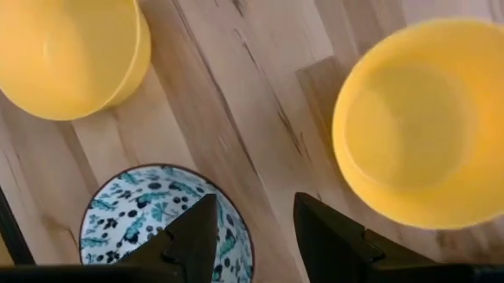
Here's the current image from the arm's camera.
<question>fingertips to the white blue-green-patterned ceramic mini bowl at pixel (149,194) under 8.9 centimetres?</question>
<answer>no</answer>
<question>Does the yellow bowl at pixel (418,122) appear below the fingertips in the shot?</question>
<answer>no</answer>
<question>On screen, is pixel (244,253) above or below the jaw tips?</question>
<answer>below</answer>
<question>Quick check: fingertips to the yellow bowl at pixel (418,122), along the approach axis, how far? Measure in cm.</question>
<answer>approximately 10.0 centimetres</answer>
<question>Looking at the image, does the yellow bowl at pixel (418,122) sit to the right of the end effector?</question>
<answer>yes</answer>
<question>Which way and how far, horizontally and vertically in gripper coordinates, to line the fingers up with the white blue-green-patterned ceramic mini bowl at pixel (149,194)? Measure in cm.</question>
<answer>left by 7.5 centimetres, then down by 4.9 centimetres</answer>
